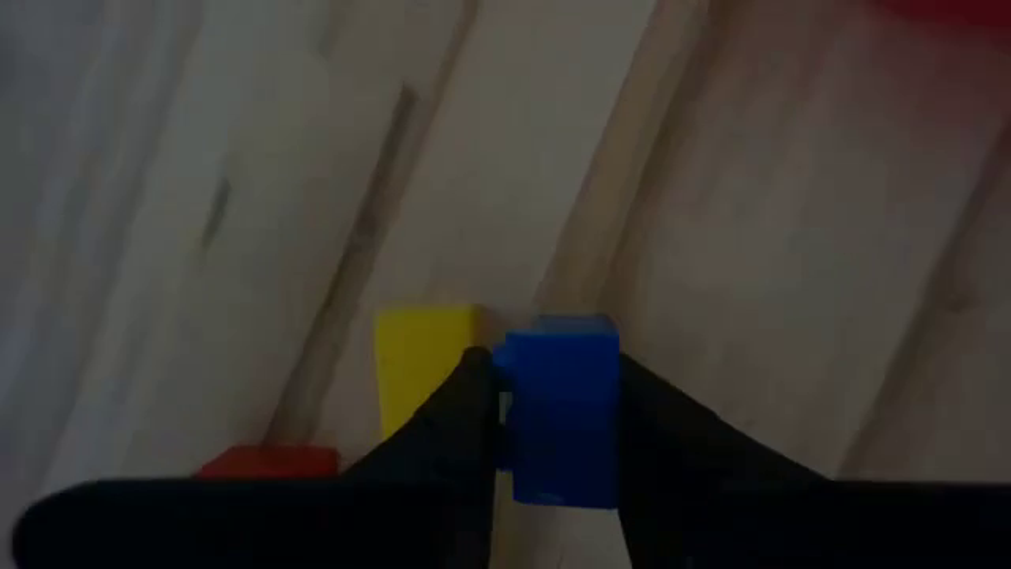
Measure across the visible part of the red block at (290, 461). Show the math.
True span ≈ 3.5 cm
Edge pixels: (209, 461), (338, 461)
Apparent span = 338 - 209 = 129 px
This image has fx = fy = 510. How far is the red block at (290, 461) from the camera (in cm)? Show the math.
Distance = focal length × true span / apparent span = 510 × 3.5 / 129 = 13.8 cm
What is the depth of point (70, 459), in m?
0.151
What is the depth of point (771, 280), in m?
0.135
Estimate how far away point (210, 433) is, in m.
0.148
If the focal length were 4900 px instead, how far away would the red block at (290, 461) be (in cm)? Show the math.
Distance = focal length × true span / apparent span = 4900 × 3.5 / 129 = 132.9 cm
